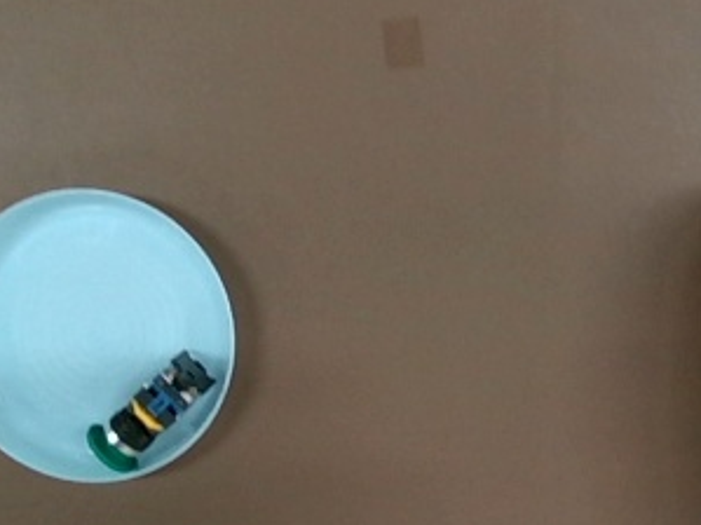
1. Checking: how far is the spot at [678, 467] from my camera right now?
56.3 cm.
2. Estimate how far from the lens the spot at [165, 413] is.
56.3 cm.
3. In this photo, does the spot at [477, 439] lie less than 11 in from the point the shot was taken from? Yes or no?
No.
